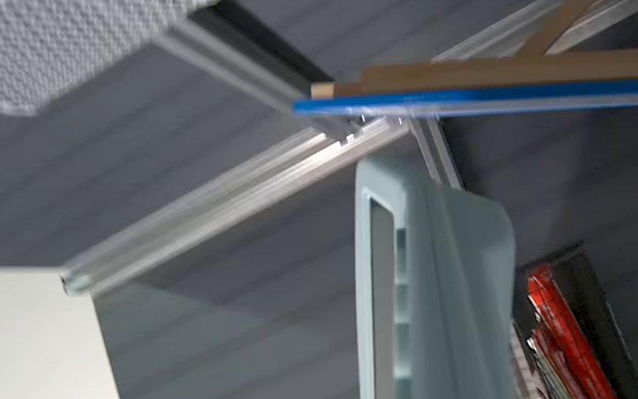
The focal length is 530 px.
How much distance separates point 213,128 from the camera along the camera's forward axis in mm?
643

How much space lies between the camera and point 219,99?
1.942 ft

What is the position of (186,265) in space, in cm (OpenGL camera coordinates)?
(-17.1, -9.1, -81.8)

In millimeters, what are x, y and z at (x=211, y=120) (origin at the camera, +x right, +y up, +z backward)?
(-102, 74, -626)

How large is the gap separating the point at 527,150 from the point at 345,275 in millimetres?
272

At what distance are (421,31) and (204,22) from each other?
0.755 ft

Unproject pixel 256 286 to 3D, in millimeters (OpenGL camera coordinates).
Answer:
(-74, -113, -759)

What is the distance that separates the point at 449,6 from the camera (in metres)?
0.545

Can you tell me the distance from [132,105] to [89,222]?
0.266 meters

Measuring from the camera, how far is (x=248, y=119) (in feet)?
2.110

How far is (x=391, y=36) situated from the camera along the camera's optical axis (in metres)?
0.567

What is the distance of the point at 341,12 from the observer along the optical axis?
1.686 feet

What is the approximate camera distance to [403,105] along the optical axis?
24.9 cm

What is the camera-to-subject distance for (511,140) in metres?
0.613

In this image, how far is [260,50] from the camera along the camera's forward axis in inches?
20.19
